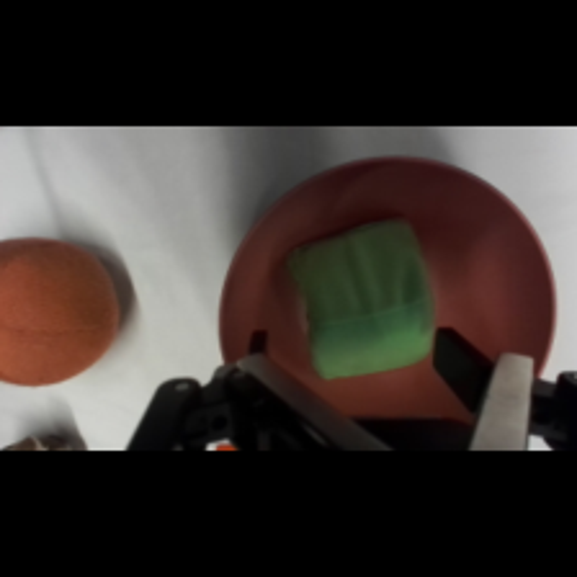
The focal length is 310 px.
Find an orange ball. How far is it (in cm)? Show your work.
Location: (57, 305)
Endpoints: (59, 243), (59, 379)
Apparent size = 379 - 243 = 136 px
Real size ≈ 8.2 cm
Depth = focal length * real size / apparent size = 310 * 8.2 / 136 = 18.7 cm
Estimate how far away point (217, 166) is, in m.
0.204
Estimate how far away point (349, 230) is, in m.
0.197
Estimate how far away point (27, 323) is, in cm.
16.8
